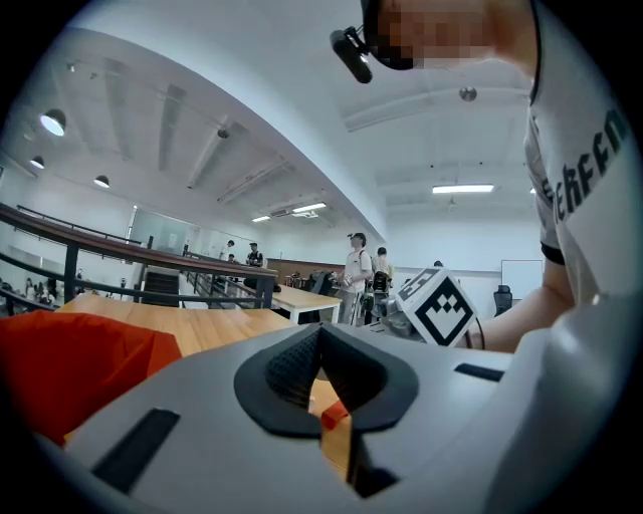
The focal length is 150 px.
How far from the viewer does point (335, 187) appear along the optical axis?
1857 millimetres

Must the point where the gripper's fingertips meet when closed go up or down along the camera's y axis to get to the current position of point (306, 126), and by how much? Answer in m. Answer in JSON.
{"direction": "up", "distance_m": 1.416}

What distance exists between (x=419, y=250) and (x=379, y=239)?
3.736 feet

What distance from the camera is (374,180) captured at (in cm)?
306.4

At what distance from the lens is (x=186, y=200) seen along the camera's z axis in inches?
153.55

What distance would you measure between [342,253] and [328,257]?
1.529 feet

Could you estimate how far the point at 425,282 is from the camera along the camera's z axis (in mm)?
135

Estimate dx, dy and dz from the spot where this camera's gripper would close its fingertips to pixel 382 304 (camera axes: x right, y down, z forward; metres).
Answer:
(0.073, 0.016, 0.073)

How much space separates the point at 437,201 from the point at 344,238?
285.9 cm

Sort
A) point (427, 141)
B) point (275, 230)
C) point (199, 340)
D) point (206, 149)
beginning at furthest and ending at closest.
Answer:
point (275, 230)
point (206, 149)
point (427, 141)
point (199, 340)

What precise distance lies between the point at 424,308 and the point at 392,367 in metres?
0.09

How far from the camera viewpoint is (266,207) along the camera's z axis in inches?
198.59

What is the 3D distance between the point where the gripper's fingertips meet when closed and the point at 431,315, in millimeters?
92

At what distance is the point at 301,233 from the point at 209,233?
3308 mm

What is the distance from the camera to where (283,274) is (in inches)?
199.29

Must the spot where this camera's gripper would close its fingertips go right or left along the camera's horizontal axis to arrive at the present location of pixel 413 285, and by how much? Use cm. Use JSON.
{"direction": "right", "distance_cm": 10.1}

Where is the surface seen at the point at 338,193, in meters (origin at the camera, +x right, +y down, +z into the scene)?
(0.254, -0.809, 2.001)

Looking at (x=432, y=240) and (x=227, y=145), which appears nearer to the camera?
(x=227, y=145)

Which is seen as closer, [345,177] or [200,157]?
[345,177]

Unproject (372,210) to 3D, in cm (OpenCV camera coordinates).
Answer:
(107.3, -84.8, 294.1)

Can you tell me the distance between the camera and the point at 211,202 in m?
4.59

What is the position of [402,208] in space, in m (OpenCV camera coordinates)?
(2.296, -1.209, 3.816)

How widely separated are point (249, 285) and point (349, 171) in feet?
6.91

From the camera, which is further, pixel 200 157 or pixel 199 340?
pixel 200 157

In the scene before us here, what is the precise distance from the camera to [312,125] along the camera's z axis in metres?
1.45

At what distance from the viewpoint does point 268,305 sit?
1118 millimetres

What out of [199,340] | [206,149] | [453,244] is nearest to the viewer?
[199,340]
